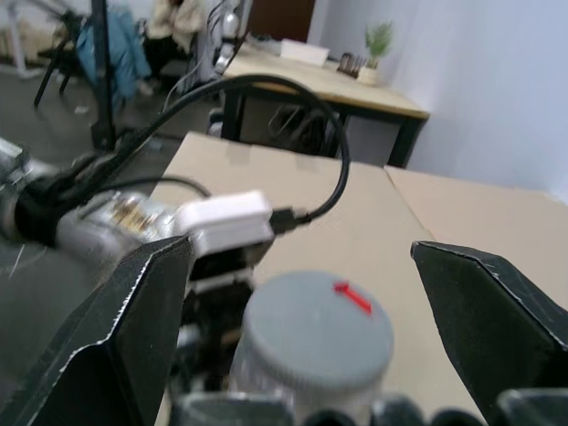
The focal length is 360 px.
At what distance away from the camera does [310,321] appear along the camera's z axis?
0.136m

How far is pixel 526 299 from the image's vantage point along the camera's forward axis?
0.216 feet

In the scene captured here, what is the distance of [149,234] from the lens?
0.243m

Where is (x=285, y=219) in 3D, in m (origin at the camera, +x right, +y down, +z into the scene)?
(0.001, 0.003, 0.184)

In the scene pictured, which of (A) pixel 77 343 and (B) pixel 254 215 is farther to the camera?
(B) pixel 254 215

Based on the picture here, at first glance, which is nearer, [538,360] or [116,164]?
[538,360]

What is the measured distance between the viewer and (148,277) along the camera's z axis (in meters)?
0.070

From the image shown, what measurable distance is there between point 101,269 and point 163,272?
211mm

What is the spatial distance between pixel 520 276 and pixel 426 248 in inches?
1.09

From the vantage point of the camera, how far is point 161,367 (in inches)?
2.94

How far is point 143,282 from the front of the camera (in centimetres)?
6.9

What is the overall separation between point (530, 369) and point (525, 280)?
0.054ft

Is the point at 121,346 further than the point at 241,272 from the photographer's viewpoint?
No

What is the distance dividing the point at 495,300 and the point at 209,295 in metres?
0.148

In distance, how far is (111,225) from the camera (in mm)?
249

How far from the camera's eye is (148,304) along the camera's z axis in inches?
2.72

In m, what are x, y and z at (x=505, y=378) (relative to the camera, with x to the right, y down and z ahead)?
(0.042, 0.031, 0.068)
